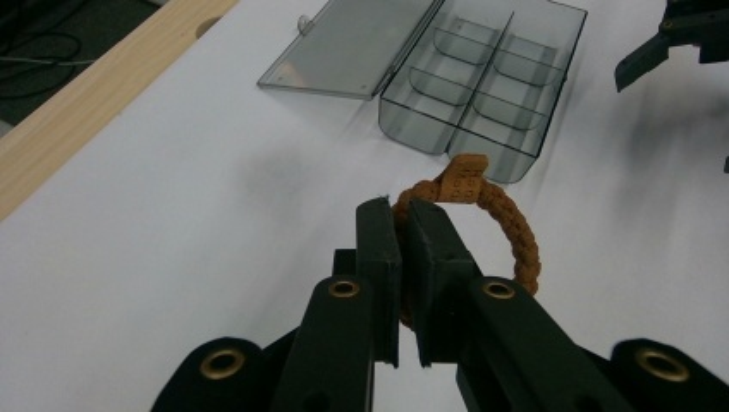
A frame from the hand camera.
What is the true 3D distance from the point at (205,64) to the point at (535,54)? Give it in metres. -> 0.323
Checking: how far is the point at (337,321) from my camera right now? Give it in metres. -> 0.062
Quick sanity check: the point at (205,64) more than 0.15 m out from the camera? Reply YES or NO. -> YES
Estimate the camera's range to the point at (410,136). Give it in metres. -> 0.303
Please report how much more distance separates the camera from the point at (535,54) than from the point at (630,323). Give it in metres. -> 0.116
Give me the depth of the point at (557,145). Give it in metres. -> 0.318
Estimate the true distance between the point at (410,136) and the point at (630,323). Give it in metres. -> 0.204
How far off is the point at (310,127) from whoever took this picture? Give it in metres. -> 0.324
